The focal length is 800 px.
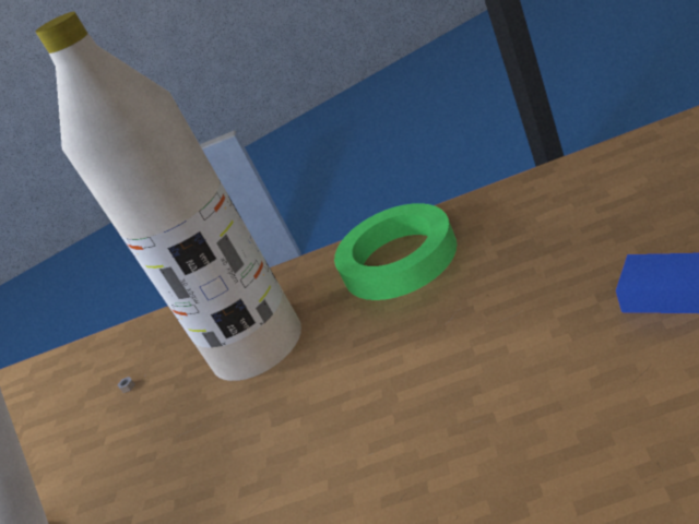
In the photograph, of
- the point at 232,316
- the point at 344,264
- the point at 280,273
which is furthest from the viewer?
the point at 280,273

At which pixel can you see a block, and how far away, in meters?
[664,283], 0.545 meters

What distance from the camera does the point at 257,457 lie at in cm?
60.3

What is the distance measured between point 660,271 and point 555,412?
0.130m

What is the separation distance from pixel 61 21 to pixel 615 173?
471mm

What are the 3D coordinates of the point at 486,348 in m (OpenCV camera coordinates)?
(0.103, 0.065, 0.597)

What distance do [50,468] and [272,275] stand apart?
250mm

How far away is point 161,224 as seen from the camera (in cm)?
60.2

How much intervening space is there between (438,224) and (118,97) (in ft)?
0.964

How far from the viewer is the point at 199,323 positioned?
0.656 metres

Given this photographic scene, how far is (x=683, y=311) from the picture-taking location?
54.4 cm

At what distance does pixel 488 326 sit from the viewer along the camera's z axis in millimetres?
616

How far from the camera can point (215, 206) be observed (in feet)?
2.042

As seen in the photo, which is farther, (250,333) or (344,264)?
(344,264)

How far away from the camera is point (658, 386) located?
50.4 cm

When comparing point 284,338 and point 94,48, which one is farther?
point 284,338

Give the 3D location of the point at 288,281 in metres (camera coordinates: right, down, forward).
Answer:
(-0.059, 0.019, 0.787)

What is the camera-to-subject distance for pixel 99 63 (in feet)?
1.859

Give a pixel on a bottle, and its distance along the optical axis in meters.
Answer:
(168, 205), 0.596 meters
